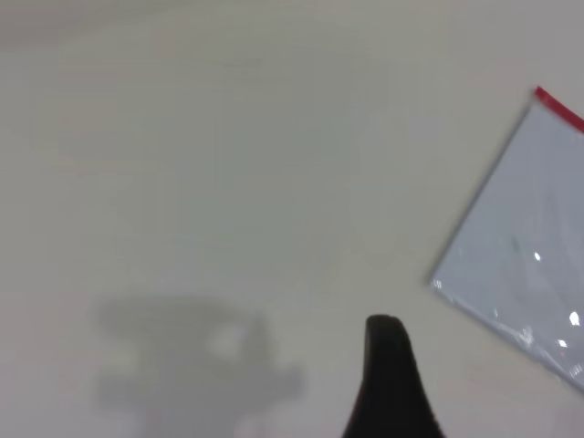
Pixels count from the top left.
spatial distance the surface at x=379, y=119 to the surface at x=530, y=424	31 centimetres
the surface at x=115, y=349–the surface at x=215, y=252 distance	11 centimetres
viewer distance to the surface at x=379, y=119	54 centimetres
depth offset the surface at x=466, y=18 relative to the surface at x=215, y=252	8 centimetres
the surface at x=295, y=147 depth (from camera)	52 centimetres
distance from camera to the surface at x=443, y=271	51 centimetres
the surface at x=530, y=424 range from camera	49 centimetres
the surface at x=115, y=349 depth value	46 centimetres
